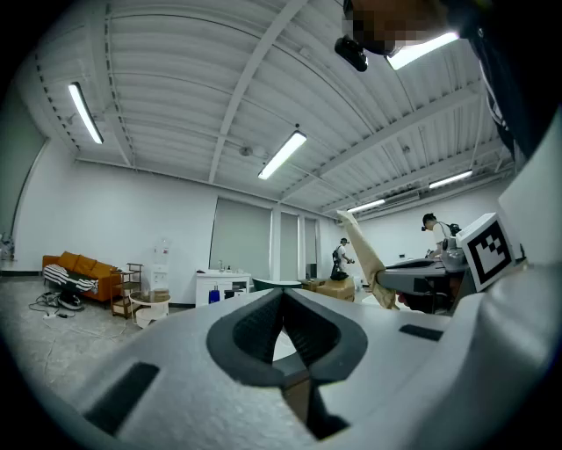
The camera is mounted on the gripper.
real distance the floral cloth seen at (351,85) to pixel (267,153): can't see any floral cloth
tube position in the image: (363,256)
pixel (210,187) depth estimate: 9.9 ft
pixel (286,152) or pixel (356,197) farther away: pixel (356,197)
